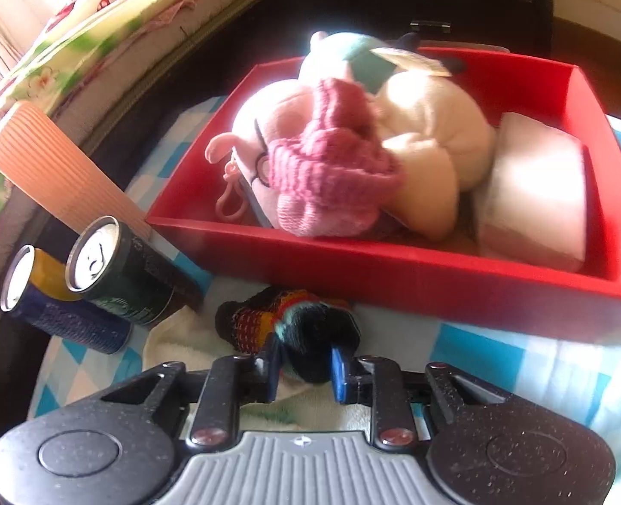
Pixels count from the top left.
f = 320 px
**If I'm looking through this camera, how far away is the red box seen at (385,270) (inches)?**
5.3 inches

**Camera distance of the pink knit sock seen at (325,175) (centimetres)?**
11.6 centimetres

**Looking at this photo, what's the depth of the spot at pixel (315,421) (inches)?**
6.6 inches

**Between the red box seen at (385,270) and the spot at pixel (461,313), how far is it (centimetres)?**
5.6 centimetres

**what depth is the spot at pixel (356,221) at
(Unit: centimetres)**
12.8 centimetres

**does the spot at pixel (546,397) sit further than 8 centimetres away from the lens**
yes

